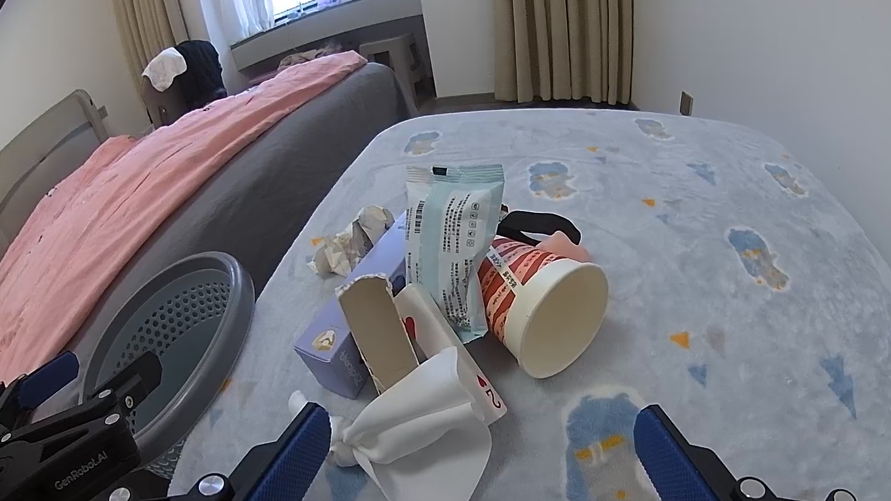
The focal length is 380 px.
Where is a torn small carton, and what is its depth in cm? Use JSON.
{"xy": [377, 333], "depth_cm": 18.3}
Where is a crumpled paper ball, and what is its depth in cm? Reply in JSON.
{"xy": [351, 246], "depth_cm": 27.5}
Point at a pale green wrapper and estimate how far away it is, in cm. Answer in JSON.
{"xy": [452, 240], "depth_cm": 20.4}
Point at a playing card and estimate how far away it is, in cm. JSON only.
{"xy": [489, 391], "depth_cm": 19.8}
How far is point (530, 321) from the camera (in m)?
0.188
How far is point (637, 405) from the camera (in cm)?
20.6
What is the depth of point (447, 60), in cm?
174.2
